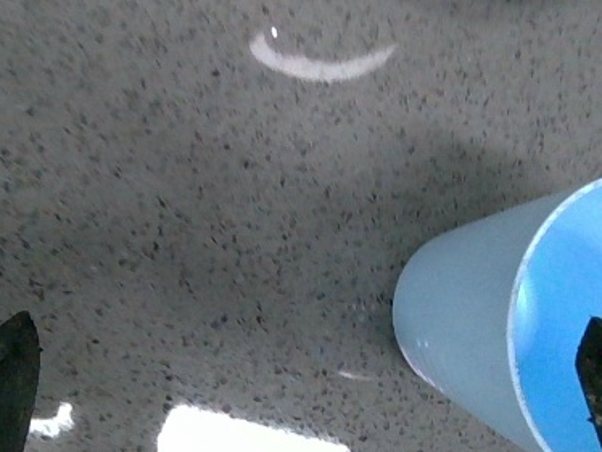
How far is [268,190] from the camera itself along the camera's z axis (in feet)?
0.702

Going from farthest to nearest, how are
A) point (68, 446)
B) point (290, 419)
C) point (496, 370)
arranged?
1. point (290, 419)
2. point (68, 446)
3. point (496, 370)

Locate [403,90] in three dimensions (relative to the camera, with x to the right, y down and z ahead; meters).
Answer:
(0.036, -0.048, 0.233)

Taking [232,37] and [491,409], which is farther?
[232,37]

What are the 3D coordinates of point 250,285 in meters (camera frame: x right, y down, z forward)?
(-0.017, 0.019, 0.209)

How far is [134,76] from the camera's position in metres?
0.204

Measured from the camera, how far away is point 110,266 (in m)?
0.196

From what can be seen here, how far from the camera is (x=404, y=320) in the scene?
0.675ft

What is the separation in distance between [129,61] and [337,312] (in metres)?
0.107

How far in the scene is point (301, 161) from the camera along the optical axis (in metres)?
0.218

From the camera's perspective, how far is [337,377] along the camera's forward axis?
21.6 centimetres

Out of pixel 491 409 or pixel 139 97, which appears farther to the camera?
pixel 139 97

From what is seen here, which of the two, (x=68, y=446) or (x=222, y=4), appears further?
(x=222, y=4)

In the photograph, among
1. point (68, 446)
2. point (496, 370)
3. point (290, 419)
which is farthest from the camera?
point (290, 419)

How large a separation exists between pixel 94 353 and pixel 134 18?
0.108 meters

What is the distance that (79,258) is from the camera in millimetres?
194

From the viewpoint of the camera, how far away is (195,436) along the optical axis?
7.86 inches

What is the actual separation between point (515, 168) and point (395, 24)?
6.9 centimetres

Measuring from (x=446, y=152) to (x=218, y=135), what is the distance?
0.273 ft

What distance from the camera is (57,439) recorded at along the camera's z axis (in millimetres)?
187

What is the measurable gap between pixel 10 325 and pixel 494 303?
10.7 cm

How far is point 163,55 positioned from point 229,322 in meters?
0.090

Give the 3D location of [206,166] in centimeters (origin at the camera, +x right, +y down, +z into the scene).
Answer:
(-3.1, -1.9, 20.8)
